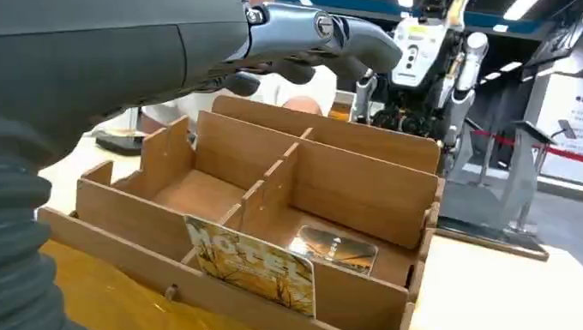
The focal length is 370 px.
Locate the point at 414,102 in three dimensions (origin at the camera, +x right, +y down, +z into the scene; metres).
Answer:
(0.711, -0.361, 2.138)

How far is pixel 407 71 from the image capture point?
2025 mm

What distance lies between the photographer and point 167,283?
16.0 cm

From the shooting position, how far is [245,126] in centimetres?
28.7

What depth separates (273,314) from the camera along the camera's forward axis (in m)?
0.139

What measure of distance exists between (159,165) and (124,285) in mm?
128

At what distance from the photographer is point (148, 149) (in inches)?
10.31

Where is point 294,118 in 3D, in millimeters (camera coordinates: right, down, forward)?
(3, -37, 296)

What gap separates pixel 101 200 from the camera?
8.09 inches

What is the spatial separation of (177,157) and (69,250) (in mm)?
126

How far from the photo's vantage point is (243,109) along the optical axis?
31.1 centimetres

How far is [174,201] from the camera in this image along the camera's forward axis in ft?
0.894

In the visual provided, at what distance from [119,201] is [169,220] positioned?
1.32 inches

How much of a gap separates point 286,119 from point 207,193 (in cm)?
8.5

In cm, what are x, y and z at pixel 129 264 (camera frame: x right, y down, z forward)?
(-7.3, 4.5, 16.8)

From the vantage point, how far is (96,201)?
0.207 metres

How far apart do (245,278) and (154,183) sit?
0.163 meters
